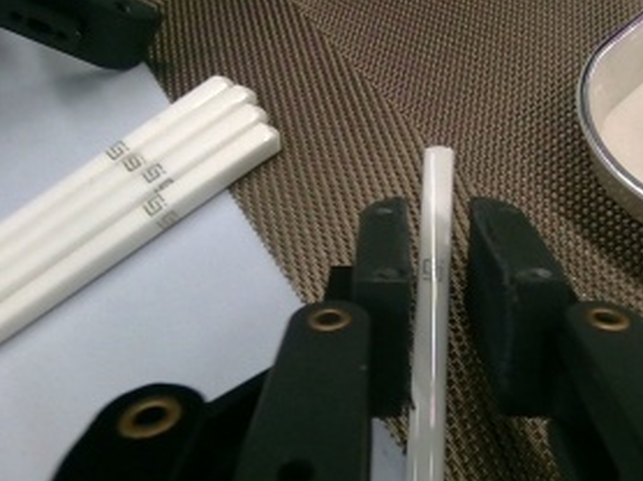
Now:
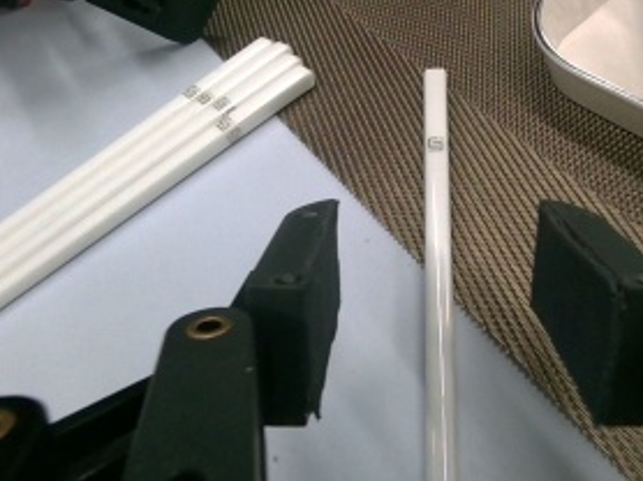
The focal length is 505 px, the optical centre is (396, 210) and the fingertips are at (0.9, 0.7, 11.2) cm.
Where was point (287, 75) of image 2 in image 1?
[244, 136]
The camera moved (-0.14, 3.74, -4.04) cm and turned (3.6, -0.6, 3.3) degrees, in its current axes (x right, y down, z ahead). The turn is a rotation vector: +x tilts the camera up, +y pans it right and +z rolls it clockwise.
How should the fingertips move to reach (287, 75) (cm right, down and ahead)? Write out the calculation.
Match in image 1: (244, 136)
Lens distortion: small
Without the rotation = (244, 136) rotated by (-3.6, 0.6, -3.3) degrees = (248, 177)
Parallax in y = 177 - 75 = 102 px
Pixels from centre = 177 - 210 = -33 px
Depth = (focal length * move down - pixels from centre * move ahead) / parallax = (505 * 3.74 - (-33) * (-4.04)) / 102 = (1888.7 - 133.32) / 102 = 1755.38 / 102 = 17.2 cm
Right of the camera = (x - centre x) * depth / focal length = (287 - 396) * 17.2 / 505 = -3.7 cm
Down from the camera = (y - centre y) * depth / focal length = (75 - 210) * 17.2 / 505 = -4.6 cm
From the fingertips = (right, down, depth) - fingertips = (-3.7, -4.6, 17.2) - (0.9, 0.7, 11.2) = (-4.6, -5.3, 6.0) cm
Is that point where the fingertips would close? no
